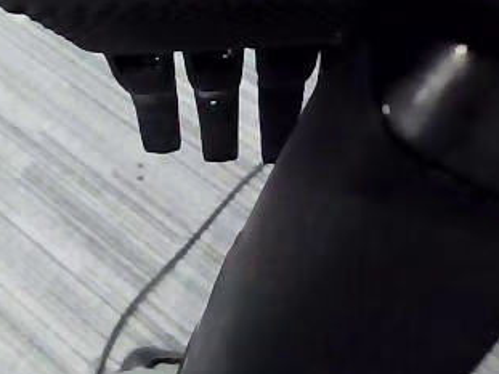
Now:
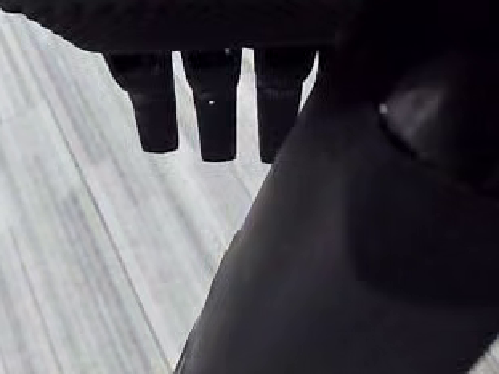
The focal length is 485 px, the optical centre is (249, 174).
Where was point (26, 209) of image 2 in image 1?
out of view
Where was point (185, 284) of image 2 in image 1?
out of view
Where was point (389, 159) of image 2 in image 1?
on the gripper
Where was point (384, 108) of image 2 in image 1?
on the gripper
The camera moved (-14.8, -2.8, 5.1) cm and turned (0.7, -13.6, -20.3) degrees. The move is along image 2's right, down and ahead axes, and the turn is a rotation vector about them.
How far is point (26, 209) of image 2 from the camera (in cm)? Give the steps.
Match in image 1: out of view, so can't triangulate
Estimated depth ≈ 65.4 cm
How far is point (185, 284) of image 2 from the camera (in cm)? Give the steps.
Match in image 1: out of view, so can't triangulate
Estimated depth ≈ 58.0 cm
